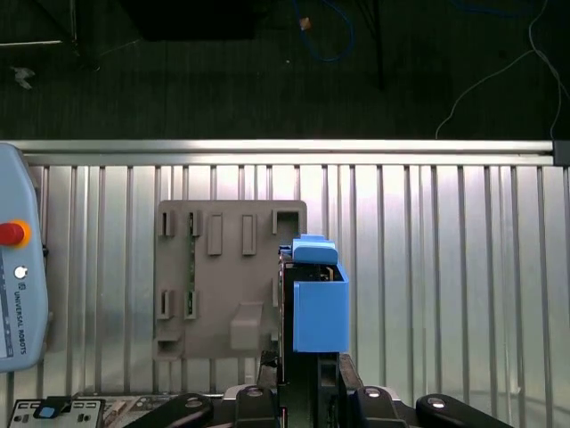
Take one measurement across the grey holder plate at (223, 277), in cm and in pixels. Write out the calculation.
Real span ≈ 21.6 cm
Edges: (230, 201), (230, 358)
Span in the image = 358 − 201 = 157 px
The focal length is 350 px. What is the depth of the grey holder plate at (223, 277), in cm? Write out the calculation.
Distance = focal length × real span ÷ span in the image = 350 × 21.6 ÷ 157 = 48.2 cm
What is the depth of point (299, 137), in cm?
132.2
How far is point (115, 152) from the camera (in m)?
0.509
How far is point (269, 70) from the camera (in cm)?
133.3
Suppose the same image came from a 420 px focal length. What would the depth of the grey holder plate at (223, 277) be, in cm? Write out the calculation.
Distance = focal length × real span ÷ span in the image = 420 × 21.6 ÷ 157 = 57.8 cm
